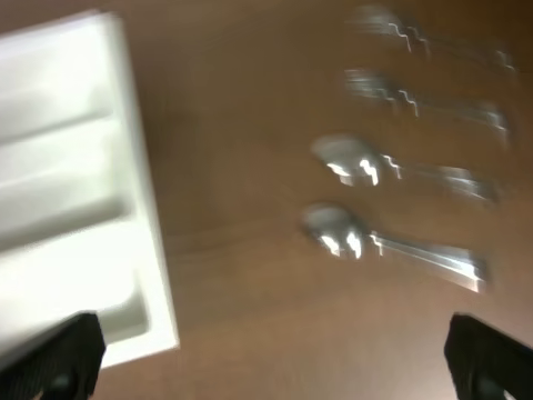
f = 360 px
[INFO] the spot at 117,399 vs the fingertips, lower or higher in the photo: Lower.
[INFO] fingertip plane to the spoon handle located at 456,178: 11in.
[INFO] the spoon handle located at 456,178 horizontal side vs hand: Right.
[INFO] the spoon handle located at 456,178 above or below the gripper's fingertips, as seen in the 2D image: Above.
